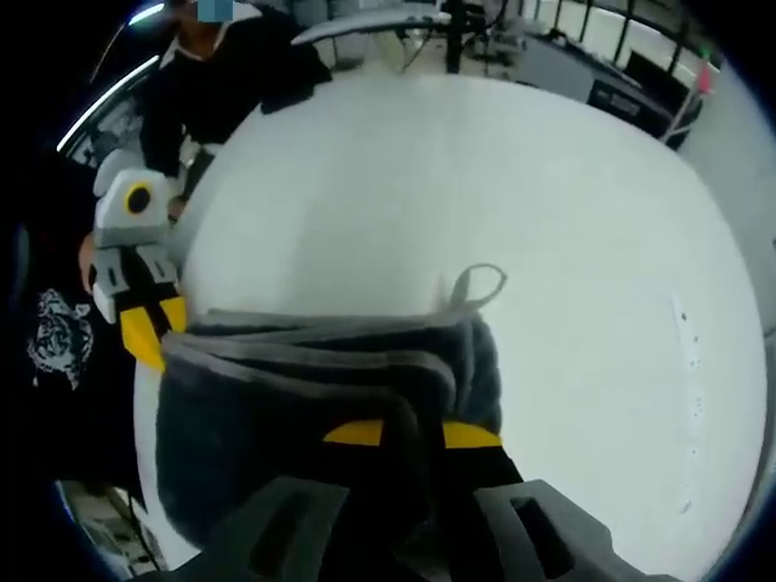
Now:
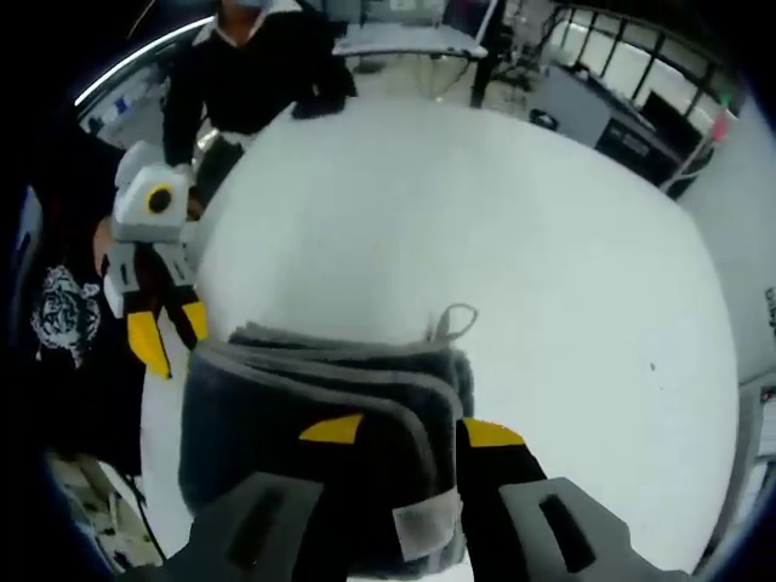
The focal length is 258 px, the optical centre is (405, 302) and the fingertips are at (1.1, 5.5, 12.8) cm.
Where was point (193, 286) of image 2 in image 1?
[174, 283]
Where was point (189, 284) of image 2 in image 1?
[170, 281]
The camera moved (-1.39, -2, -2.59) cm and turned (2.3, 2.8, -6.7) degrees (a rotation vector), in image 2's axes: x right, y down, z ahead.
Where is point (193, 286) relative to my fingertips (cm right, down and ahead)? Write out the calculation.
Same point in image 1: (174, 283)
Lens distortion: too large to triangulate
Depth by eye ≈ 15.3 cm
Right of the camera ≈ -16.9 cm
Down from the camera ≈ -1.3 cm
From the fingertips = (right, down, depth) - fingertips = (-16.9, -1.3, 15.3) - (1.1, 5.5, 12.8) = (-18.0, -6.8, 2.5) cm
Would closing now pinch that exact spot? no
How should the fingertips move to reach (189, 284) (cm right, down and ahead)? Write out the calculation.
Same point in image 1: (170, 281)
Lens distortion: too large to triangulate
Depth by eye ≈ 15.1 cm
Right of the camera ≈ -17.2 cm
Down from the camera ≈ -1.5 cm
From the fingertips = (right, down, depth) - fingertips = (-17.2, -1.5, 15.1) - (1.1, 5.5, 12.8) = (-18.3, -7.0, 2.3) cm
Would closing now pinch that exact spot? no
